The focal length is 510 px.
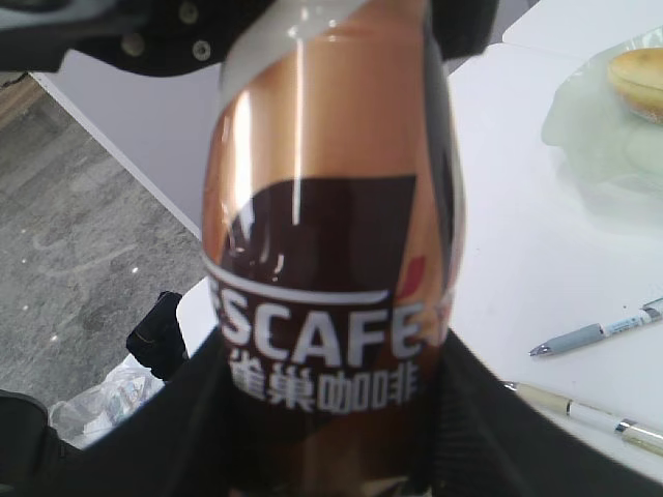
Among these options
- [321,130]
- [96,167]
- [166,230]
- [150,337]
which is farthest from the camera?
[96,167]

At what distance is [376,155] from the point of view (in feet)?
0.251

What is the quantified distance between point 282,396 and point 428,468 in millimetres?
35

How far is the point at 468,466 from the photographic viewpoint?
7.3 centimetres

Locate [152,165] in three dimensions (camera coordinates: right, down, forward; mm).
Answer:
(-392, -138, 1108)

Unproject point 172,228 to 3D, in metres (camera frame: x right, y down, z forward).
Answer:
(-0.912, -0.001, 2.887)

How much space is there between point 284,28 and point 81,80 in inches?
41.03

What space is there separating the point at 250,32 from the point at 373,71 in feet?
0.075

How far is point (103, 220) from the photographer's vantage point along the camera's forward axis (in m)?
3.464

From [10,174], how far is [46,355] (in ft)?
11.153

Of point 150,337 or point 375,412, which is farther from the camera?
point 150,337

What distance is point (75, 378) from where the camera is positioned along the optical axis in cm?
237.8

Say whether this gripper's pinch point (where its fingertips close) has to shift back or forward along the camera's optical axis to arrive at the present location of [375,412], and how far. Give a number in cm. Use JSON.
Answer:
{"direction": "back", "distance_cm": 3.6}

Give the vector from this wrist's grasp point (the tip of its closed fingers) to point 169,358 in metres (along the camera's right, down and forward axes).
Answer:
(-0.582, 0.437, 1.693)

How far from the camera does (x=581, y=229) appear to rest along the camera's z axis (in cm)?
46.5

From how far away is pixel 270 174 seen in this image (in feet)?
0.257

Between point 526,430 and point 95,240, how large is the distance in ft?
11.746

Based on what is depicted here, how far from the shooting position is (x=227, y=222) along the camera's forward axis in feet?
0.271

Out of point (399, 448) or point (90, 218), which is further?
point (90, 218)

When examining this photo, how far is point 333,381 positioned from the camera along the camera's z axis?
0.082m

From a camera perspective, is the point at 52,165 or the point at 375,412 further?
the point at 52,165

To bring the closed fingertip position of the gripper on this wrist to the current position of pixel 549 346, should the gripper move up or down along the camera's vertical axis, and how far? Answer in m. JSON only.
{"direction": "down", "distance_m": 0.067}

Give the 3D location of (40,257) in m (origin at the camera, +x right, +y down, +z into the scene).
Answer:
(-2.039, 0.201, 3.572)

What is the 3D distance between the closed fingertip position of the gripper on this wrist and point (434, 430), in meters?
0.036

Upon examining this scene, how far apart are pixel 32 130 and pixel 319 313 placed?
19.352 feet

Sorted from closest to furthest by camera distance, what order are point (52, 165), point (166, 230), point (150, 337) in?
point (150, 337), point (166, 230), point (52, 165)

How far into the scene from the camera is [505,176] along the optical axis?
1.829ft
